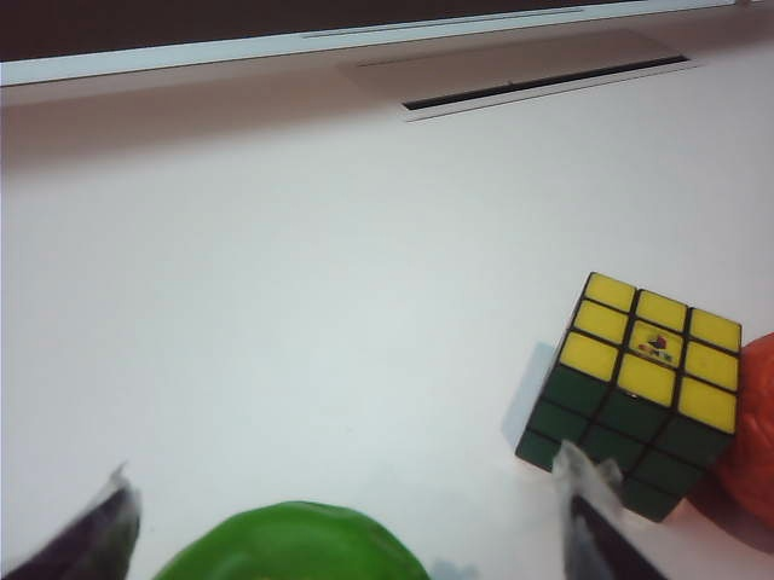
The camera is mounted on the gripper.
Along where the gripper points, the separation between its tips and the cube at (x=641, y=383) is 7.7 cm.
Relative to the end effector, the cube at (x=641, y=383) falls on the right.
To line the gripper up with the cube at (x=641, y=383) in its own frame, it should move 8.7 cm right and 3.3 cm down.
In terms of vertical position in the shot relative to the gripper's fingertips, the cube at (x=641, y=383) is further up.
